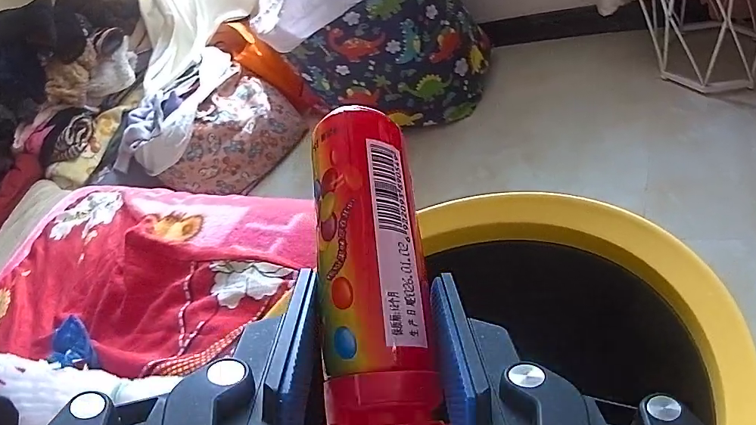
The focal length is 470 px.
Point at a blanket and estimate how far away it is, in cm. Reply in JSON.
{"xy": [138, 265], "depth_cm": 39.2}
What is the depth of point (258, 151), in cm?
150.8
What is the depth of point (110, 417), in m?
0.061
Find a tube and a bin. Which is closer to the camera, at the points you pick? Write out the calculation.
Tube: pixel (372, 273), depth ≈ 10.5 cm
Bin: pixel (705, 280), depth ≈ 15.7 cm
Depths: 10.5 < 15.7
Closer to the camera: tube
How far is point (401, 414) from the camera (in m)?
0.089
